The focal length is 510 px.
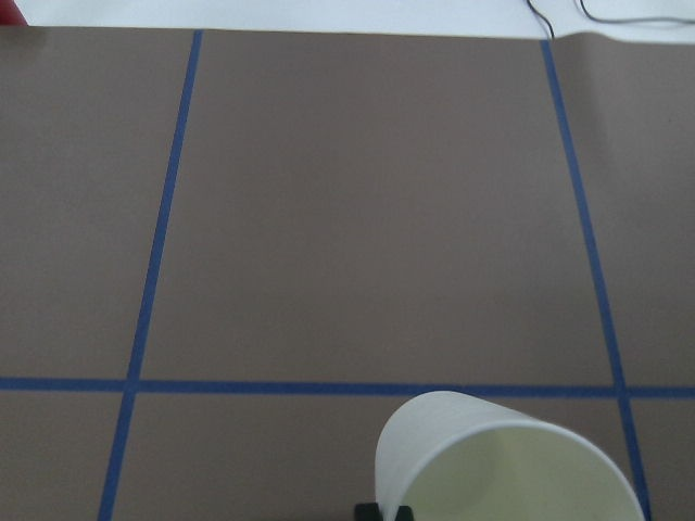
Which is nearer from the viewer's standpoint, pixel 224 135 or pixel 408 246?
pixel 408 246

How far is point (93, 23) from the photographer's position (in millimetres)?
719

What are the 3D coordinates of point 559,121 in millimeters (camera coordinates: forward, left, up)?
(539, -226, 152)

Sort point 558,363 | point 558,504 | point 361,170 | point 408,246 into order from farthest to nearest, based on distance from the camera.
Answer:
point 361,170, point 408,246, point 558,363, point 558,504

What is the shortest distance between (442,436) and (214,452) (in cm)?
28.1

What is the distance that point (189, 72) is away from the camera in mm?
550

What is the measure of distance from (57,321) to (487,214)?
15.57 inches

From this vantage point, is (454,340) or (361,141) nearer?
(454,340)

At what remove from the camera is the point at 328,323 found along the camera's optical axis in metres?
0.433

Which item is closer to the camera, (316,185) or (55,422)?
(55,422)

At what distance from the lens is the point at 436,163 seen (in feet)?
1.672

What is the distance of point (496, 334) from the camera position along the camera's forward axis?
1.425ft

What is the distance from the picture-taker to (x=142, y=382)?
0.406 m

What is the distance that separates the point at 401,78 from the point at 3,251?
16.83 inches

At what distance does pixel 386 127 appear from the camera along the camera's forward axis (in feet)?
1.729

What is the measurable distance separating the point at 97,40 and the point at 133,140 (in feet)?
0.505

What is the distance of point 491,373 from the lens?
42.0cm

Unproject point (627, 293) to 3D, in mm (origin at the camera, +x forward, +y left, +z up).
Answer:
(455, -252, -27)

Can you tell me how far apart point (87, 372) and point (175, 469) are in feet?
0.355

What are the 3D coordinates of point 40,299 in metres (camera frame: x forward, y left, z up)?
(0.432, 0.263, -0.031)

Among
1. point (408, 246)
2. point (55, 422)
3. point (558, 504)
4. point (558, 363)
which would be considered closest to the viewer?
point (558, 504)

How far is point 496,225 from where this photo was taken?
48.1cm

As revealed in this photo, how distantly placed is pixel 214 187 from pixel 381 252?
0.174m
